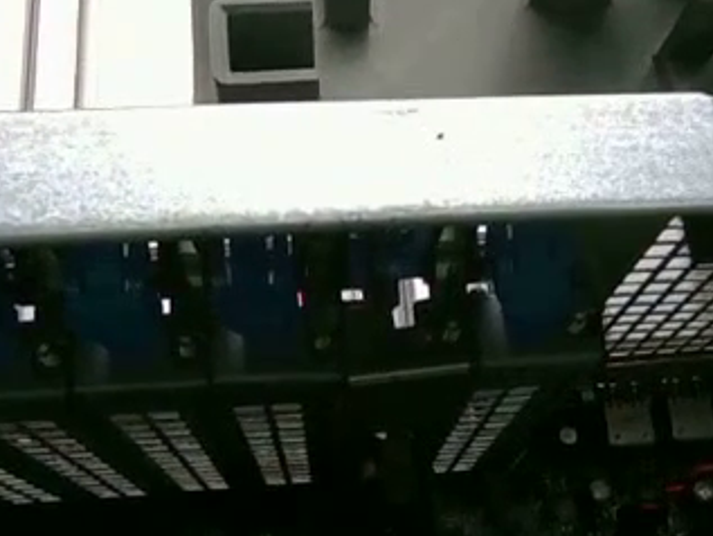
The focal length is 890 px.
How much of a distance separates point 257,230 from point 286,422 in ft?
0.227

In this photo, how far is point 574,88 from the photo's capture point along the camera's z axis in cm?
31.2

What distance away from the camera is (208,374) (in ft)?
0.449

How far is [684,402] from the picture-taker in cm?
23.1

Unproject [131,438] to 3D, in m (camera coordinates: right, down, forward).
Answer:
(-0.041, 0.031, 0.164)

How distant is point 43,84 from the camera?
0.312m

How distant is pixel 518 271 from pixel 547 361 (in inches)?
0.77

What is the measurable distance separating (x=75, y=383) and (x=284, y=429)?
4.6 centimetres

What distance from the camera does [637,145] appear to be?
10.6 cm

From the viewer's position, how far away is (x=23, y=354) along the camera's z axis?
0.135m

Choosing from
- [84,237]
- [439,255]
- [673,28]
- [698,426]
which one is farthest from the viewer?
[673,28]

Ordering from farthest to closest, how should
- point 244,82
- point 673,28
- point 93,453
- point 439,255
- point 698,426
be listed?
point 673,28, point 244,82, point 698,426, point 93,453, point 439,255

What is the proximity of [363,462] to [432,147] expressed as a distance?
0.385 feet

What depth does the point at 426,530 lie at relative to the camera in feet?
0.766

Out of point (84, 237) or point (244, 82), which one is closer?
point (84, 237)

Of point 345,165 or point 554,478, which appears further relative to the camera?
point 554,478

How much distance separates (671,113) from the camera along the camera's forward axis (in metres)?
0.108

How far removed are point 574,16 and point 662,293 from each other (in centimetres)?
18.1

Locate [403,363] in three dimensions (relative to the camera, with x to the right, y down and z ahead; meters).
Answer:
(0.008, 0.015, 0.139)

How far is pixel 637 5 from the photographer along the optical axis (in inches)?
12.83

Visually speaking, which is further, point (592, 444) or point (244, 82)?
point (244, 82)

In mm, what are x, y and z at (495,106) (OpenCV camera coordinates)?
(17, -19, 108)
